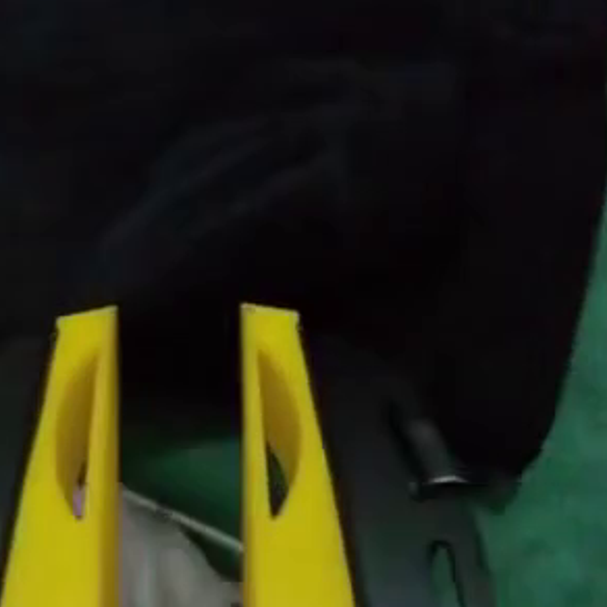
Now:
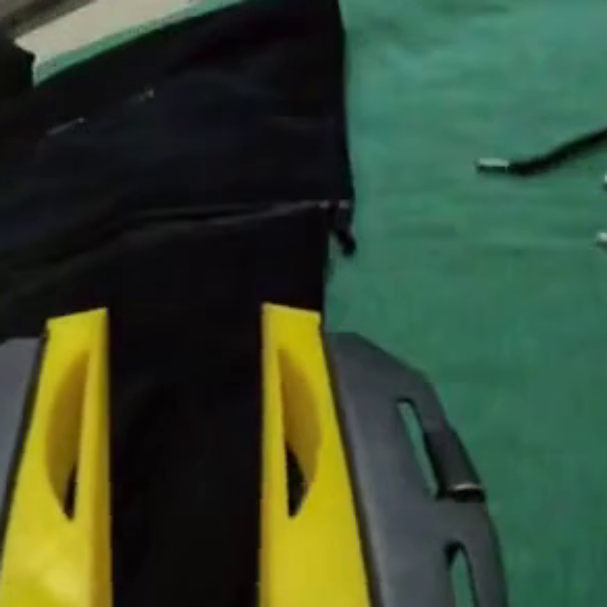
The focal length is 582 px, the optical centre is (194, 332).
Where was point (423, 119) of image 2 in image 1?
out of view
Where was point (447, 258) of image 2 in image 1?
out of view
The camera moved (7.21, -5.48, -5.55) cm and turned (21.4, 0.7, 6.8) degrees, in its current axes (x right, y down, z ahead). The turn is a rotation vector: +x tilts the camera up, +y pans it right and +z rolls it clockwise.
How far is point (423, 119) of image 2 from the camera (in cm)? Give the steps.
Same point in image 1: out of view, so can't triangulate
Depth ~ 46.8 cm
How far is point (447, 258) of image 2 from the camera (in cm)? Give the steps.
Same point in image 1: out of view, so can't triangulate
Depth ~ 39.0 cm
